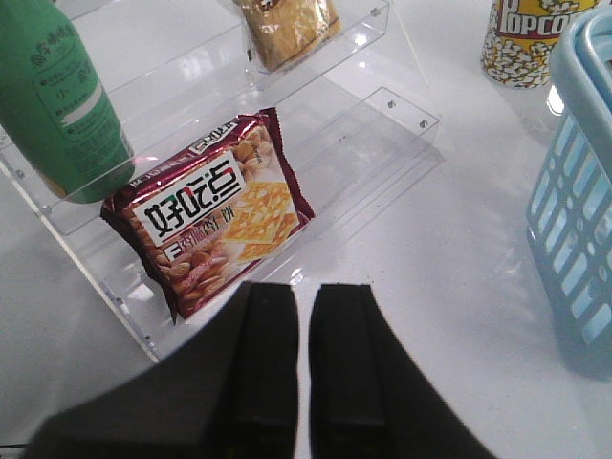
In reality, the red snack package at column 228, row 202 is 0.135 metres wide.
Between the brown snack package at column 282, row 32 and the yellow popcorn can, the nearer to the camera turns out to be the brown snack package.
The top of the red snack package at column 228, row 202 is 0.129 metres above the table.
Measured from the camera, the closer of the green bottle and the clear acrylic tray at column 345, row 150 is the green bottle.
